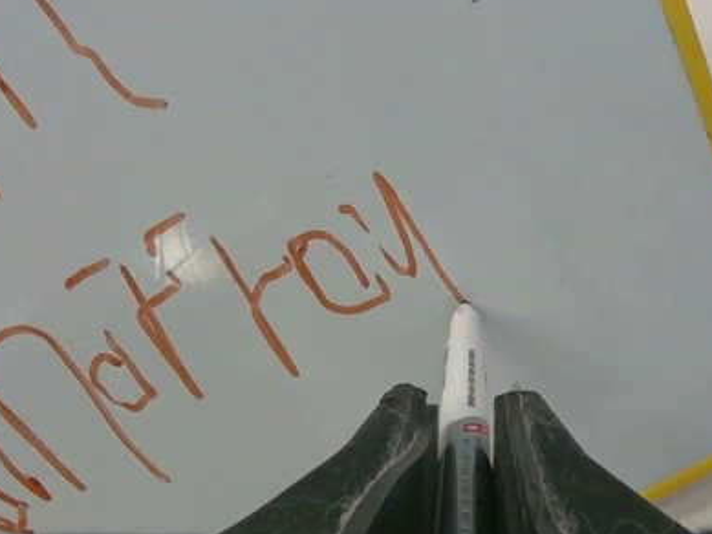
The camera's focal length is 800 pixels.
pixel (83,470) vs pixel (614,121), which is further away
Pixel (83,470).

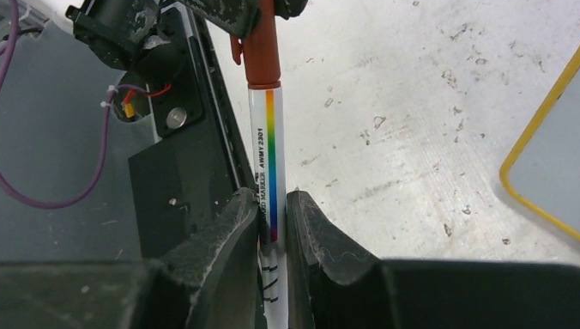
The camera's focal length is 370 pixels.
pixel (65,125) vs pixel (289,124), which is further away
Pixel (65,125).

